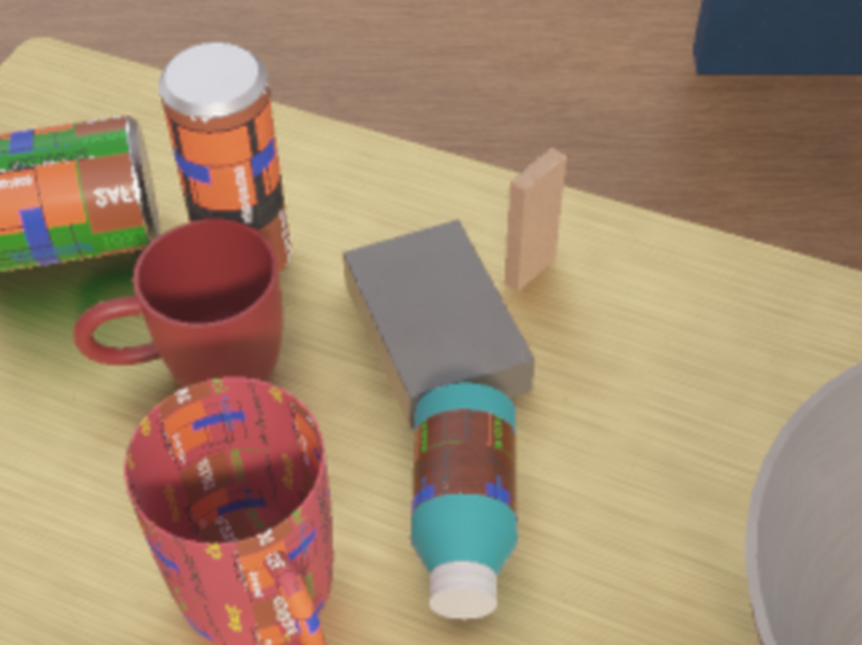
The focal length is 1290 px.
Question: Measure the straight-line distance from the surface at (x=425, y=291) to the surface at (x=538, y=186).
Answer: Approx. 3.2 in

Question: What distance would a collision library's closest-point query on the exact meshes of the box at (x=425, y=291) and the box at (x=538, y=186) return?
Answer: Approx. 0.6 in

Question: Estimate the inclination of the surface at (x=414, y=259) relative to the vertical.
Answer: Approx. 90°

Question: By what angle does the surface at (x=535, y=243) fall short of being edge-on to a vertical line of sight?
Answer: Approx. 0°

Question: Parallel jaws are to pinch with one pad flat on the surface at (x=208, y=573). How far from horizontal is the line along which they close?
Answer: Approx. 1°

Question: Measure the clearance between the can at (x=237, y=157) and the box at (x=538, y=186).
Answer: Approx. 4.8 in

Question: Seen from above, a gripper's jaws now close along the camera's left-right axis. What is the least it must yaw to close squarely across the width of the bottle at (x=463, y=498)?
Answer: Approx. 2°

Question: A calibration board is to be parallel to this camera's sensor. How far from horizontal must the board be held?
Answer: Approx. 39°

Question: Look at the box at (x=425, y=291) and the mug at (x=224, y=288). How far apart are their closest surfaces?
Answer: Approx. 1.6 in

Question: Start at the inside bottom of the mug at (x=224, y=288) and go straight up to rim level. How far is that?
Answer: Approx. 2.6 in

